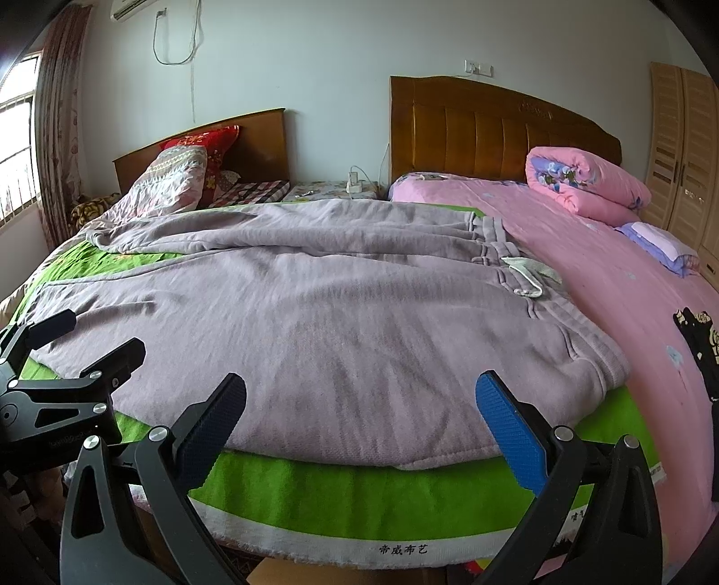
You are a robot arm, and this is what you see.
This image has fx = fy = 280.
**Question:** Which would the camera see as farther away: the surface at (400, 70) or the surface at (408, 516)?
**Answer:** The surface at (400, 70).

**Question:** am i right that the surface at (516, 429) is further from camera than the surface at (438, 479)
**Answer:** No.

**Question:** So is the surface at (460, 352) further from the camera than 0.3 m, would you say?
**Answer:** No.

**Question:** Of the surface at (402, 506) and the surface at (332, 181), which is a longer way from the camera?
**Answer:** The surface at (332, 181).

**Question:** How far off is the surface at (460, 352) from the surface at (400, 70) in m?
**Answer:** 1.679 m.

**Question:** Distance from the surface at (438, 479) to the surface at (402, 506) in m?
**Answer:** 0.027 m.

